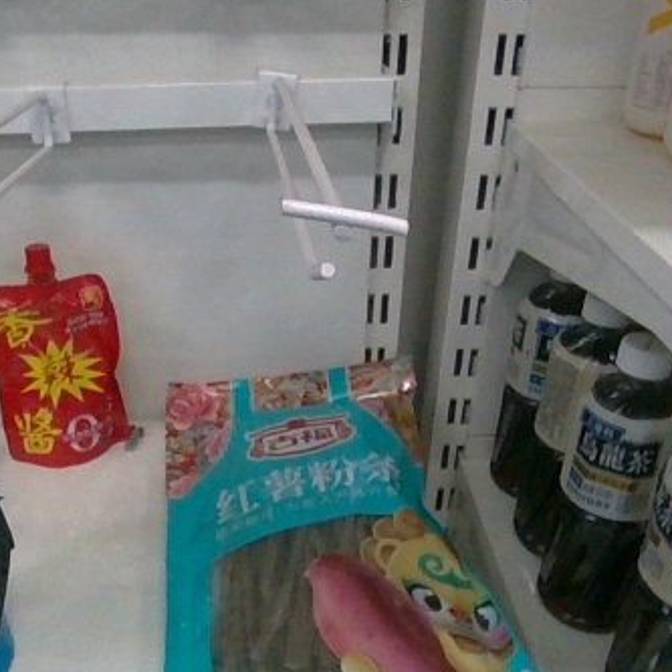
[request] what's the in-plane offset to the teal snack bag at (348, 656) from the tool tip's line
Answer in mm.
[reply] right: 36 / down: 273
[request] how far in front of the tool tip is the teal snack bag at (348, 656), along the approach
Answer in mm. Leave out the unit.
[reply] 199
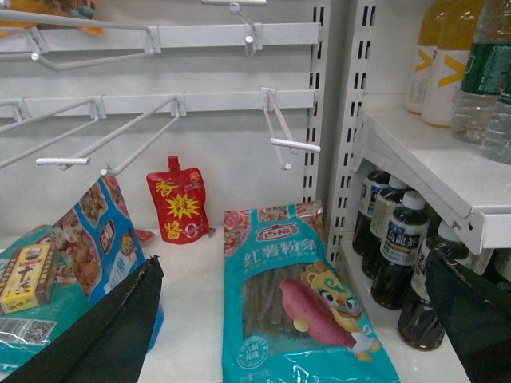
[request] what's the in-plane offset to the teal noodle packet at (295, 294) from the tool tip's line
Answer in mm.
[reply] right: 38 / down: 270
[request] how far in front of the tool tip is the teal noodle packet at (295, 294), along the approach
Answer in mm. Leave out the unit.
[reply] 238
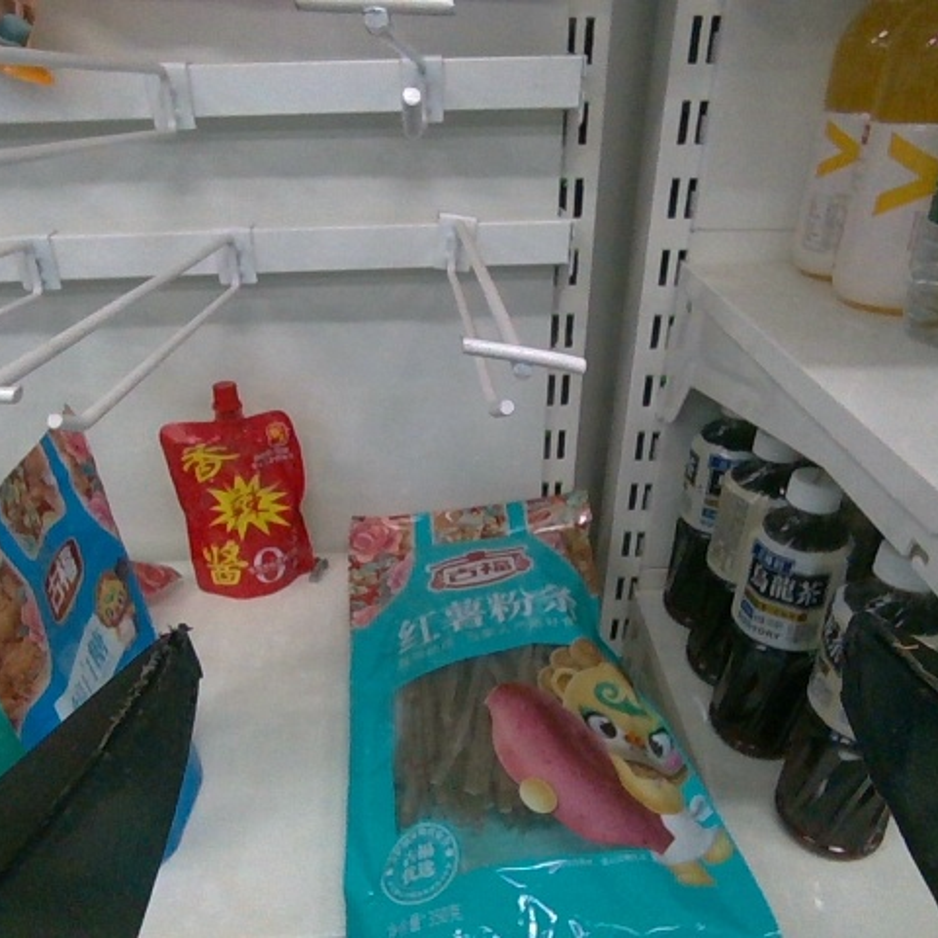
[request] what's the in-plane offset to the sweet-potato noodle packet at (524, 724) from the tool tip's line
Answer in mm.
[reply] right: 39 / down: 270
[request] how far in front of the tool tip is the sweet-potato noodle packet at (524, 724), along the approach
Answer in mm. Leave out the unit.
[reply] 236
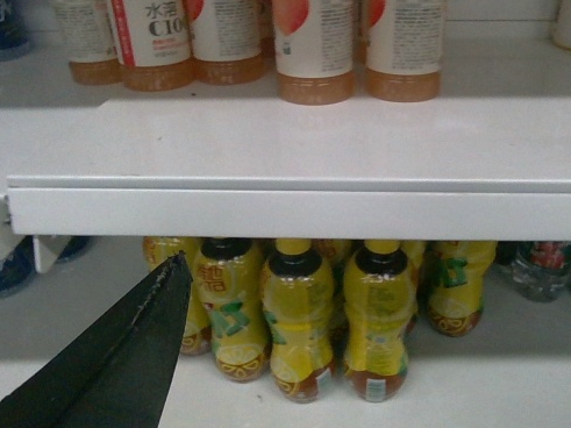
[request] what's the in-plane offset to the yellow bottles at (299, 327) from the tool tip's line
Answer in mm.
[reply] left: 40 / down: 261
[request] how far in front of the tool tip is the yellow bottles at (299, 327), along the approach
Answer in mm. Leave out the unit.
[reply] 209
